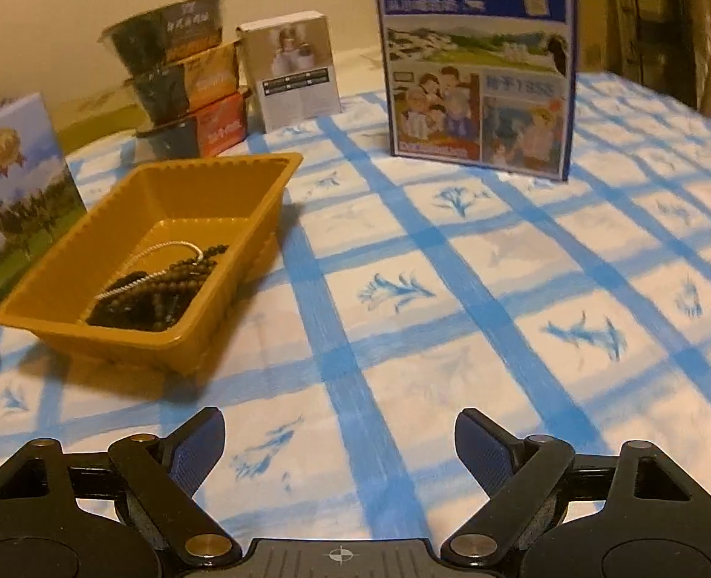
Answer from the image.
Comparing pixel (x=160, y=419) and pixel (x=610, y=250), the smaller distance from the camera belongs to pixel (x=160, y=419).
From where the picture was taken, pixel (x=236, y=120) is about 0.671 metres away.
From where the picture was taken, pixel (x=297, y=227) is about 0.442 metres away.
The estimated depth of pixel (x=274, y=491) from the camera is 0.224 metres.
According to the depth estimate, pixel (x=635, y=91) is 0.775 metres from the camera.
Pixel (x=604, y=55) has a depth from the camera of 0.858 metres.
